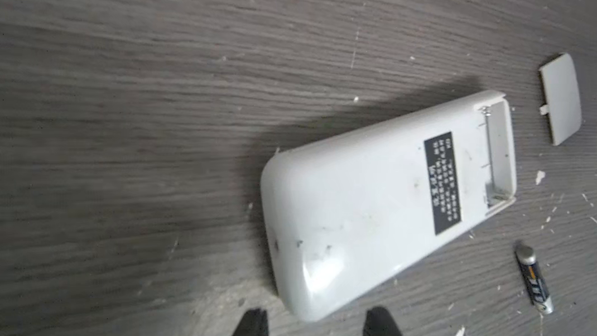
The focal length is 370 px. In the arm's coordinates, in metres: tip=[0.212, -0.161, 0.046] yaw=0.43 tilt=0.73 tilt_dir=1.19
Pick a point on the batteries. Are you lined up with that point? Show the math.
Batteries: pixel (534, 278)
Going straight down, the gripper lands at: (245, 278)
Error right in the image: about 0.175 m
Error up in the image: about -0.035 m
Image right, in the arm's axes = (cos(yaw), sin(yaw)) = (cos(0.43), sin(0.43)) = (0.909, 0.417)
Image up, in the arm's axes = (-sin(yaw), cos(yaw)) = (-0.417, 0.909)
Move = error right * image right + error up * image up = 0.175 * (0.909, 0.417) + (-0.035) * (-0.417, 0.909) = (0.174, 0.041) m
Goal = tip + move = (0.212, -0.161) + (0.174, 0.041) = (0.386, -0.120) m
Length of the move = sqrt(0.174^2 + 0.041^2) = 0.179 m
Lined up (within 0.02 m)? 0.179 >= 0.02, so no
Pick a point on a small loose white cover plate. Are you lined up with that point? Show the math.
Small loose white cover plate: pixel (561, 100)
Going straight down, the gripper lands at: (245, 278)
Error right in the image: about 0.208 m
Error up in the image: about 0.061 m
Image right, in the arm's axes = (cos(yaw), sin(yaw)) = (cos(0.43), sin(0.43)) = (0.909, 0.417)
Image up, in the arm's axes = (-sin(yaw), cos(yaw)) = (-0.417, 0.909)
Move = error right * image right + error up * image up = 0.208 * (0.909, 0.417) + 0.061 * (-0.417, 0.909) = (0.164, 0.142) m
Goal = tip + move = (0.212, -0.161) + (0.164, 0.142) = (0.376, -0.019) m
Length of the move = sqrt(0.164^2 + 0.142^2) = 0.217 m
Lined up (within 0.02 m)? 0.217 >= 0.02, so no
